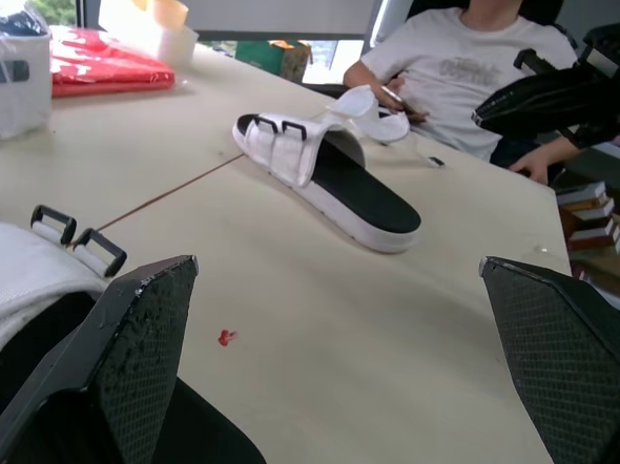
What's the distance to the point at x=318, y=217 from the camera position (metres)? 0.411
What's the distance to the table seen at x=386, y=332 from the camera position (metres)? 0.307
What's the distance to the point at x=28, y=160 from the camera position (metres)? 0.368
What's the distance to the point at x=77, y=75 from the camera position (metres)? 0.488
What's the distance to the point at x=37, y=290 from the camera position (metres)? 0.173
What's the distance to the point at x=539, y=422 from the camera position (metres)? 0.077
